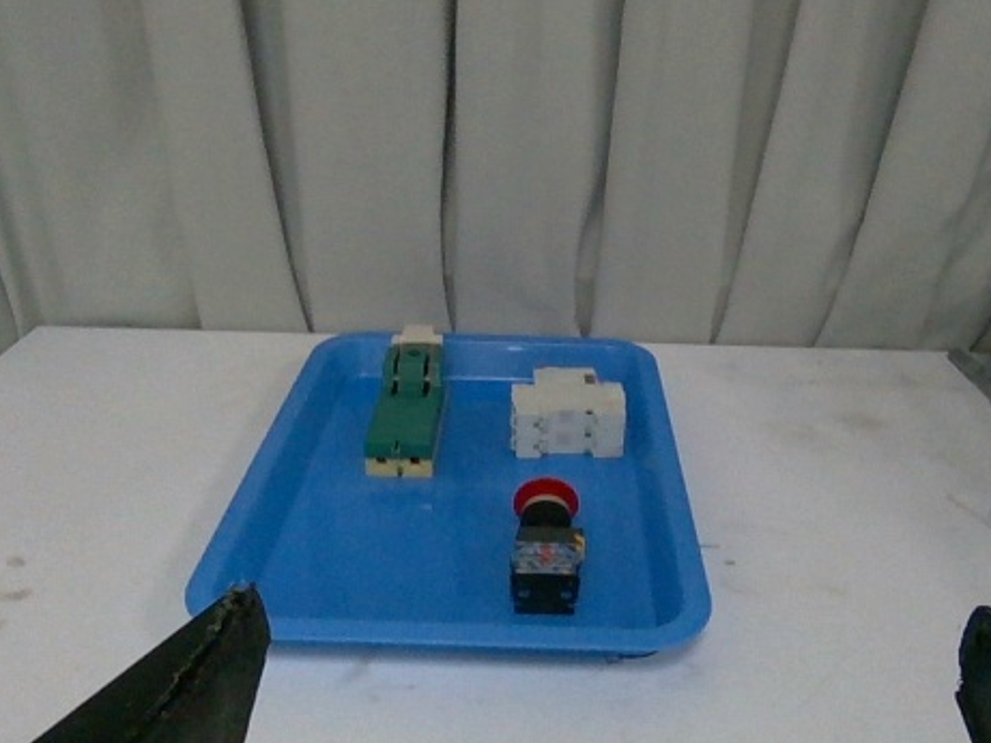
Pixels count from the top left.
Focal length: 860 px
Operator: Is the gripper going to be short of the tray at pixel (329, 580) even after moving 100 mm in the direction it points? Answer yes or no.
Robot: yes
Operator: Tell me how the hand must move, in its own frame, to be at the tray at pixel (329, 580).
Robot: Go 11.4 cm left, 24.6 cm down and 28.9 cm forward.
